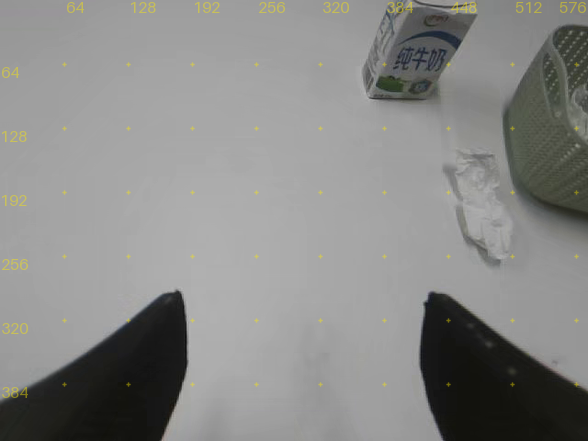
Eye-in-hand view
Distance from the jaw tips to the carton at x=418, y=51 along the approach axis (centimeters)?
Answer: 32.9
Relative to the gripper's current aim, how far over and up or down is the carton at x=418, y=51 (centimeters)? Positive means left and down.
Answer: [-10.5, -6.1]
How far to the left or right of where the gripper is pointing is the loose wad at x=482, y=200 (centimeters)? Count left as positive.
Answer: -15.8
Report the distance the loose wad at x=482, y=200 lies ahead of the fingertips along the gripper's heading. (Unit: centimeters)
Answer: 27.3
